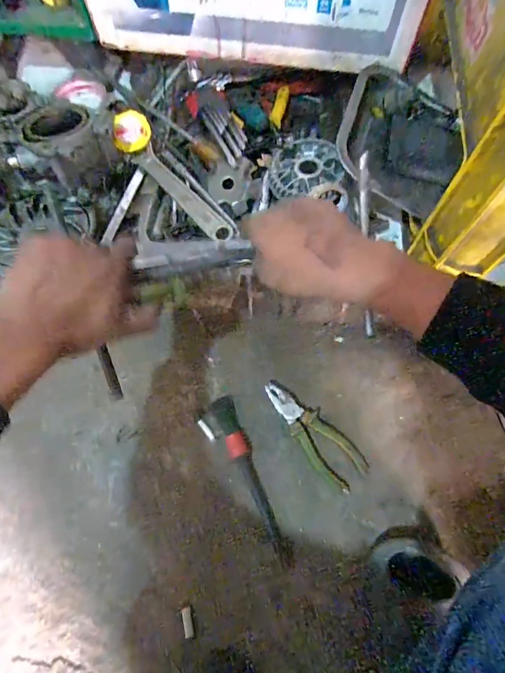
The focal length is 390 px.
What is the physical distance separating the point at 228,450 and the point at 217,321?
182 mm

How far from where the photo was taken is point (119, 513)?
1.645 ft

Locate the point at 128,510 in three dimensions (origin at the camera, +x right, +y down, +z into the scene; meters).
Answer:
(-0.161, 0.226, 0.504)

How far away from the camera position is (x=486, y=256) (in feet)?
1.266

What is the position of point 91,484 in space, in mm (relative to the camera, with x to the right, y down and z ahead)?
(-212, 194, 510)

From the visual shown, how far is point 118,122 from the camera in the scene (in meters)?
0.489

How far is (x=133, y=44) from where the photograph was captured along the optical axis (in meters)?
0.500

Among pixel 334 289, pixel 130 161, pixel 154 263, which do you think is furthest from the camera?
pixel 130 161

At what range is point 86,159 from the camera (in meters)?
0.452

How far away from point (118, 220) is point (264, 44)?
282 mm

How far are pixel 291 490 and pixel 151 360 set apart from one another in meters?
0.260

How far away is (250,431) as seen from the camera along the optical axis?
1.738 feet

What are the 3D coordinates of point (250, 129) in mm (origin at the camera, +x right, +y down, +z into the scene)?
(-3, -282, 527)

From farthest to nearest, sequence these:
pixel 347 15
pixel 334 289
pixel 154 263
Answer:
pixel 347 15 → pixel 154 263 → pixel 334 289

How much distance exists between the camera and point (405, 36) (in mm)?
450

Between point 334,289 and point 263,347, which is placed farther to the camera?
point 263,347

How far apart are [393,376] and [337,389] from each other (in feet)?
0.267

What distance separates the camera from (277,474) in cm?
51.2

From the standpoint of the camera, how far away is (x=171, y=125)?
0.530 m

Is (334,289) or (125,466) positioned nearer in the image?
(334,289)

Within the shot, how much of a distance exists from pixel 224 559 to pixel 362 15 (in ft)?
2.155

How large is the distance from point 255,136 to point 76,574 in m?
0.601

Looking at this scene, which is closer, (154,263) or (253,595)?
(154,263)
